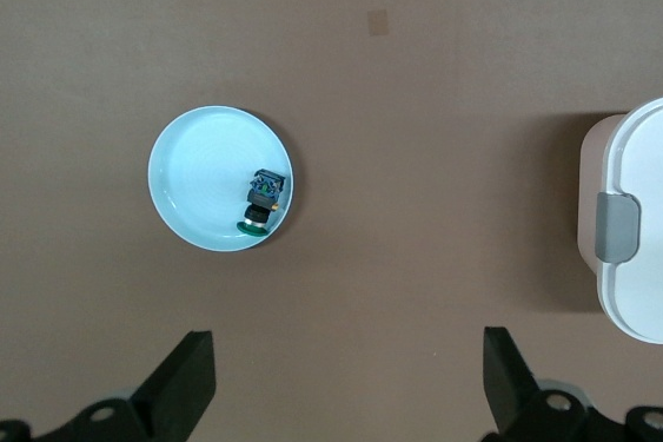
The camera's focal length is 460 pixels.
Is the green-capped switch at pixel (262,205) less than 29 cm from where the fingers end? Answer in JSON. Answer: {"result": false}
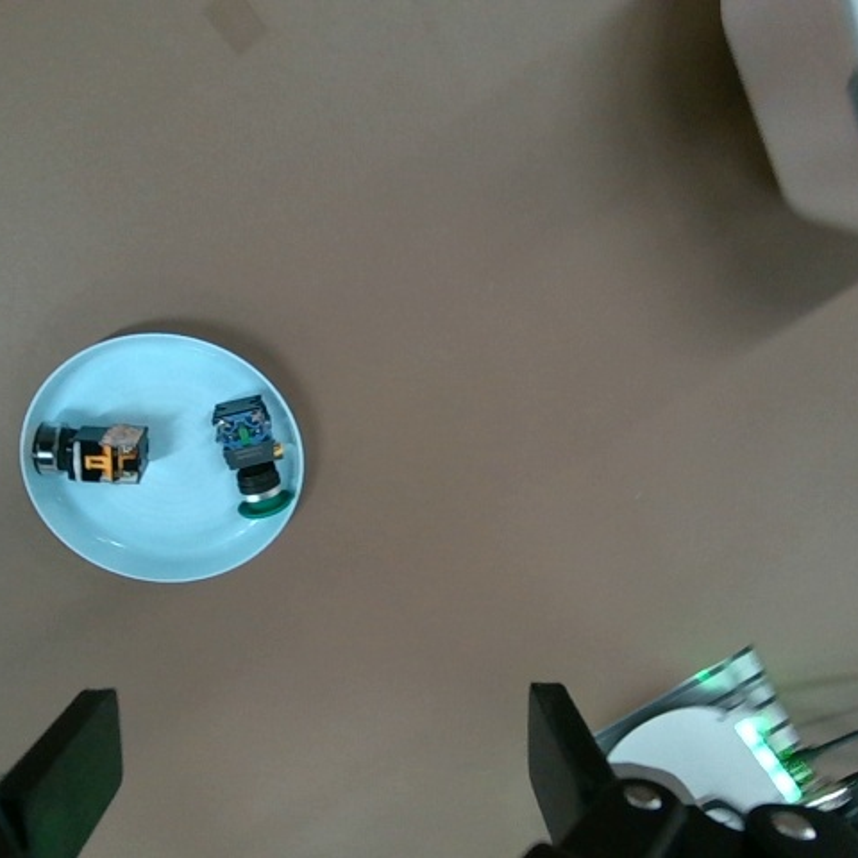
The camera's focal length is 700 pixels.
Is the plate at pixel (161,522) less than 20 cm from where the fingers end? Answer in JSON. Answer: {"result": false}
